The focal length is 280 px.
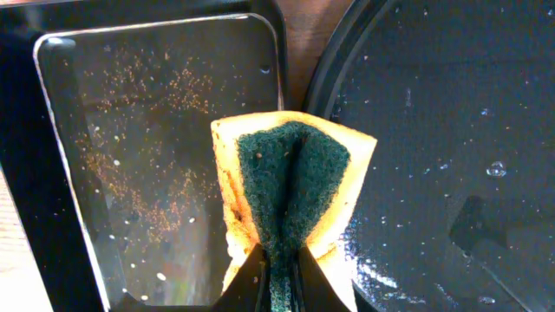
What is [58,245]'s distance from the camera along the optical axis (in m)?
0.207

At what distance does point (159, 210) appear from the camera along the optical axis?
0.724 feet

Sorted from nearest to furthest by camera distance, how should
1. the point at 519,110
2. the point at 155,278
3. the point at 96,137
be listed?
1. the point at 519,110
2. the point at 96,137
3. the point at 155,278

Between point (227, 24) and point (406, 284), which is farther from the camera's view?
point (406, 284)

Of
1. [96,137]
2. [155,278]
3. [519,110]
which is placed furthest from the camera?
[155,278]

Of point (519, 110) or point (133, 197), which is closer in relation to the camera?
point (519, 110)

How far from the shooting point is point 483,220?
0.647ft

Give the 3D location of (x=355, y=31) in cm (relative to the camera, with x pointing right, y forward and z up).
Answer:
(4.5, 16.9, 7.5)

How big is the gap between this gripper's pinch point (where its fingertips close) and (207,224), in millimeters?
139

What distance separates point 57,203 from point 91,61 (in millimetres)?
108

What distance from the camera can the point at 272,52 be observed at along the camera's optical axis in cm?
18.4

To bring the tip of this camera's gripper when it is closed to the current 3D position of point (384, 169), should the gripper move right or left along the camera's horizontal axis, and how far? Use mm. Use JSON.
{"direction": "right", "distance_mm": 71}

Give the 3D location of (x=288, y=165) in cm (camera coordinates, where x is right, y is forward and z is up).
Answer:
(0.2, 8.8, -0.3)

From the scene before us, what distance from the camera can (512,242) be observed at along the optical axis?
200 millimetres

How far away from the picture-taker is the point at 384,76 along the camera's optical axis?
6.95 inches

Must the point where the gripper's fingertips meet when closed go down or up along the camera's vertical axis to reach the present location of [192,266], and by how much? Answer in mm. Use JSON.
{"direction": "down", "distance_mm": 57}

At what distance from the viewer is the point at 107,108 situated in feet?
0.658

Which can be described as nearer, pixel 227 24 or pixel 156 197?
pixel 227 24

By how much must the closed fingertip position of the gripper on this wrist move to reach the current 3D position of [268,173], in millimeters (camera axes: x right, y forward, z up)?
(-3, -11, 29)

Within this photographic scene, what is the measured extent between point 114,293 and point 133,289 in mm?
17

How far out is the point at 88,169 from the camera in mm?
215

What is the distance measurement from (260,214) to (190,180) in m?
0.142

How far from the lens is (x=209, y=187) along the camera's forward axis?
0.212 meters

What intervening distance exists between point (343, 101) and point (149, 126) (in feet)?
0.452

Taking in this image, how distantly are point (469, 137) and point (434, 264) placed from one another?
0.315 ft

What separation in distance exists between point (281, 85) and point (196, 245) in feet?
0.469

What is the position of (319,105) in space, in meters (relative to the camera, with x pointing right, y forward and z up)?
(0.025, 0.180, 0.033)
